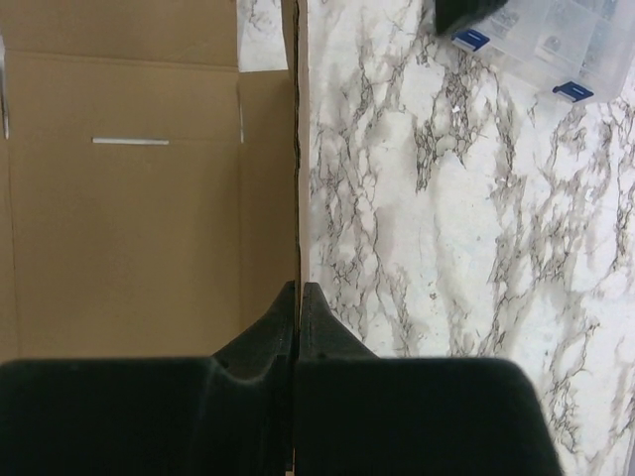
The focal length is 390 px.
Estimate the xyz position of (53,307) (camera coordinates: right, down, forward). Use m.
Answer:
(-0.218, 0.055, 0.314)

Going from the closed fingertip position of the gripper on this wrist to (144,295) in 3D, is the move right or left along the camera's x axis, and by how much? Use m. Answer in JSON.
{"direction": "left", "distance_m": 0.143}

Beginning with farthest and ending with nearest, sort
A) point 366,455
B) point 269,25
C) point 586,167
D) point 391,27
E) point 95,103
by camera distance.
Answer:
1. point 586,167
2. point 391,27
3. point 269,25
4. point 95,103
5. point 366,455

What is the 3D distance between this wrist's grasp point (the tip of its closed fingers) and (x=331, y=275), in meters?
0.215

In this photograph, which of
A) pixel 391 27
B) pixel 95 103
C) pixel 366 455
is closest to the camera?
pixel 366 455

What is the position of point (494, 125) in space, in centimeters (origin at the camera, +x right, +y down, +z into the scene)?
(17.5, -11.6, 38.9)

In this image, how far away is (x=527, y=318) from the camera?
1.344ft

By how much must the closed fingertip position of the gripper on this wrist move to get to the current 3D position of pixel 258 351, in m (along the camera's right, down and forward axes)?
(-0.007, 0.004, -0.066)

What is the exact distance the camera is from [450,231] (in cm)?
38.6

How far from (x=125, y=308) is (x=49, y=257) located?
0.072m

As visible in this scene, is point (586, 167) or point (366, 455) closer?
point (366, 455)

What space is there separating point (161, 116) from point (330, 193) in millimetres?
159

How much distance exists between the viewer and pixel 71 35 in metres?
0.306

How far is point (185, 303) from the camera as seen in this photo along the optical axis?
0.333m

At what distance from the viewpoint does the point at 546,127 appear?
0.401m

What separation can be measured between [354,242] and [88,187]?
0.231m

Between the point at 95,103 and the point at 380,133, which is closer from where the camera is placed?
the point at 95,103

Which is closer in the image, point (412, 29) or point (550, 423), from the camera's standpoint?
point (412, 29)

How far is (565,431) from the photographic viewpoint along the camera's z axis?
42.8cm

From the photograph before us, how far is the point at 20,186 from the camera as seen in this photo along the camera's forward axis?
0.998 ft

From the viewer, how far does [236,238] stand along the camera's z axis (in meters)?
0.338

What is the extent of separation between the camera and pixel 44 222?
1.015 feet

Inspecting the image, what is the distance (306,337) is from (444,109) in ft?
1.136

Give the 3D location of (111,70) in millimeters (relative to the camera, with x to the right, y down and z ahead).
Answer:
(-170, -138, 313)

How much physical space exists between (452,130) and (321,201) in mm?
149

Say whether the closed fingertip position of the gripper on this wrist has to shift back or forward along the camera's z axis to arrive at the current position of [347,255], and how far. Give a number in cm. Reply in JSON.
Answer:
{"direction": "forward", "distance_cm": 21.6}

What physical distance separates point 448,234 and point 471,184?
5.5 cm
